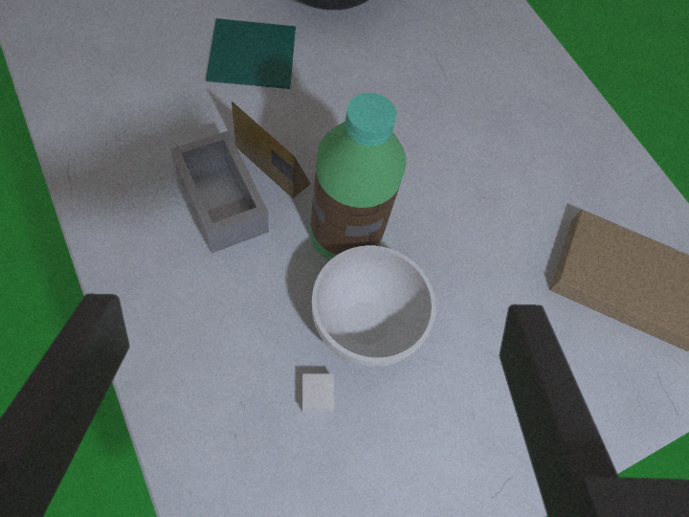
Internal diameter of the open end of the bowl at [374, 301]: 8cm
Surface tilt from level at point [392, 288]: 50 degrees
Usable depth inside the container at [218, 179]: 3cm
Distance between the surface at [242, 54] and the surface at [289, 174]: 16cm
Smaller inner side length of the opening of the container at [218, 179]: 4cm
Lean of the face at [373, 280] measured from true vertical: 40 degrees
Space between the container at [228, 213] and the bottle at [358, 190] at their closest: 3cm
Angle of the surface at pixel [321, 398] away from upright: 90 degrees
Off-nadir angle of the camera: 26 degrees
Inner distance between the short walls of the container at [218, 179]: 7cm
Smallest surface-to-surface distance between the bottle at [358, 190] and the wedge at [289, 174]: 2cm
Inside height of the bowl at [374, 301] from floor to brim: 4cm
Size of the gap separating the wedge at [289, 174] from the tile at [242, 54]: 5cm
